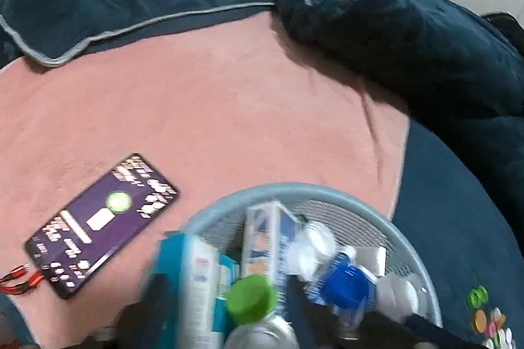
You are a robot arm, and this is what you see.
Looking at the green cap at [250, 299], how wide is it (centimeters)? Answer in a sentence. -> The breadth of the green cap at [250, 299] is about 3.1 centimeters.
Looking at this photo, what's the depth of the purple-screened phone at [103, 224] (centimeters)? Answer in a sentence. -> The range from the camera to the purple-screened phone at [103, 224] is 23.2 centimeters.
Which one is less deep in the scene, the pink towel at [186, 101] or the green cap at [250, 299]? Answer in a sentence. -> Between the pink towel at [186, 101] and the green cap at [250, 299], the one that comes first in depth is the green cap.
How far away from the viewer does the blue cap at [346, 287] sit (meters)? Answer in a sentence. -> Along the camera's viewing axis, the blue cap at [346, 287] is 0.165 meters out.
